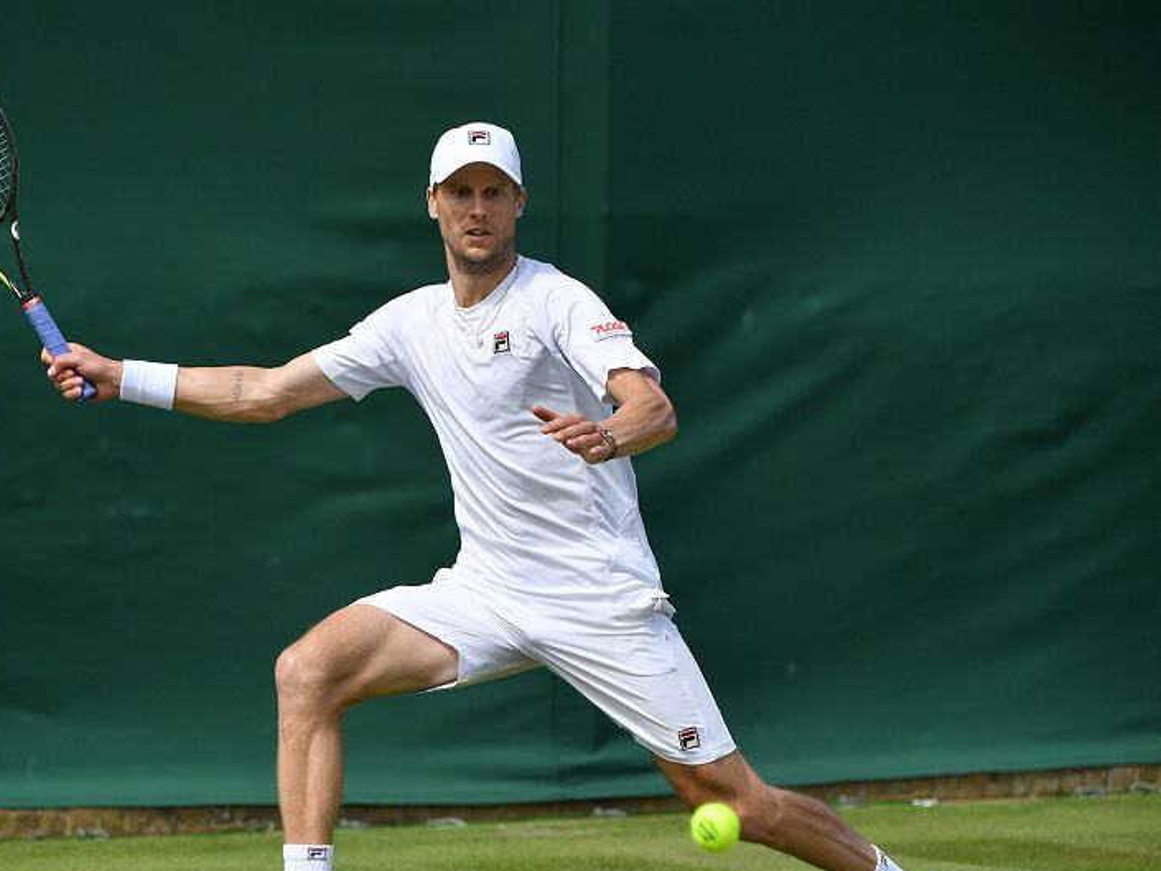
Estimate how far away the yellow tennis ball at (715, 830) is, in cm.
1015.6
